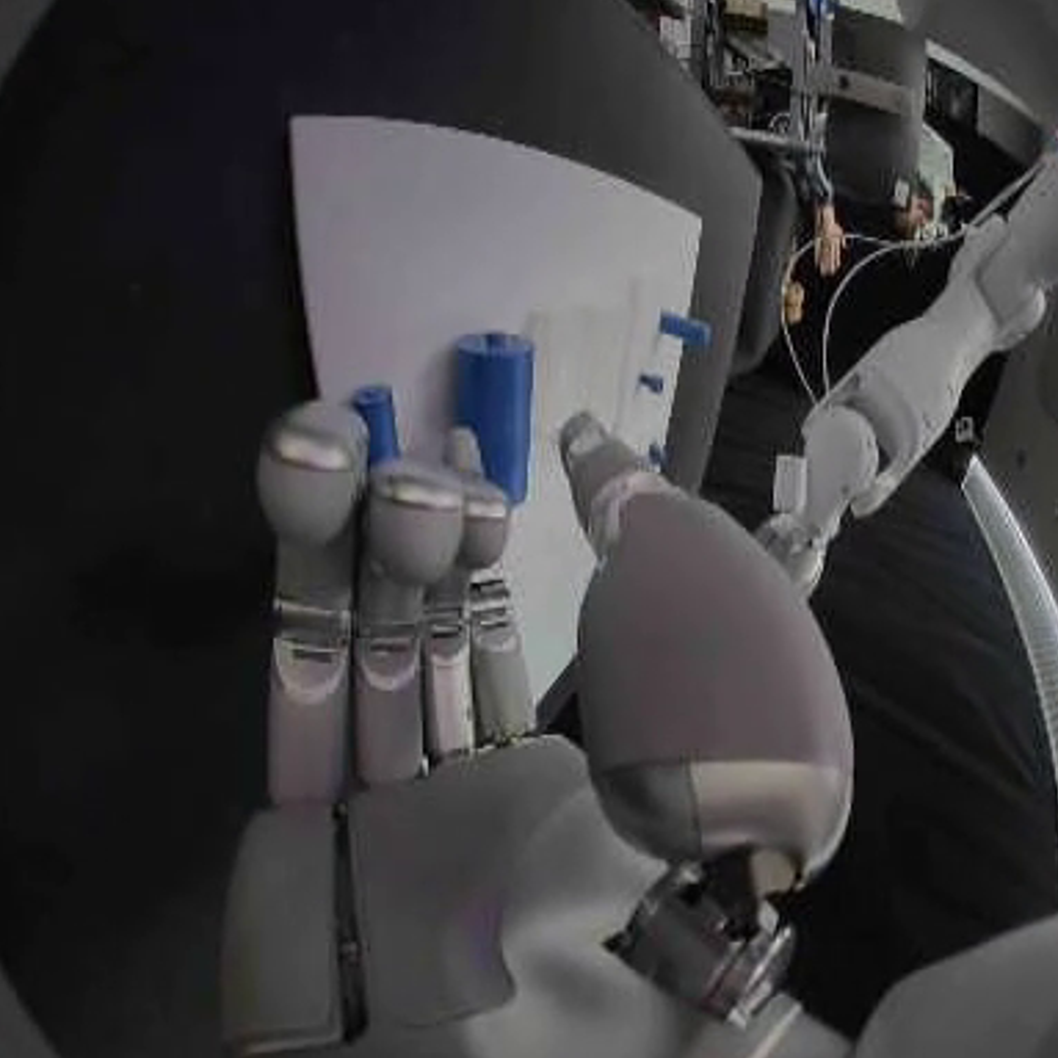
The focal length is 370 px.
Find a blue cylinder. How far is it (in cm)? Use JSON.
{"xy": [493, 374], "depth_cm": 14.4}
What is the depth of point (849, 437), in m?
0.285
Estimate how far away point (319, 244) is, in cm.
9.7
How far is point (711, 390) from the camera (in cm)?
59.2
